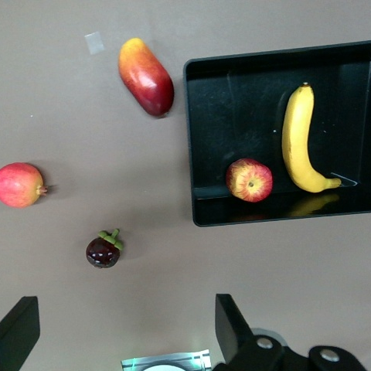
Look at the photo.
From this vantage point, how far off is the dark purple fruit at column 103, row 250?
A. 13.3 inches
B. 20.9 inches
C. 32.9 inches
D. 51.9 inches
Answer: B. 20.9 inches
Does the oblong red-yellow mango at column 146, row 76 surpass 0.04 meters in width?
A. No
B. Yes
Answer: B. Yes
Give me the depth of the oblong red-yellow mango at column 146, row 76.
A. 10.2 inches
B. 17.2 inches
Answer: B. 17.2 inches
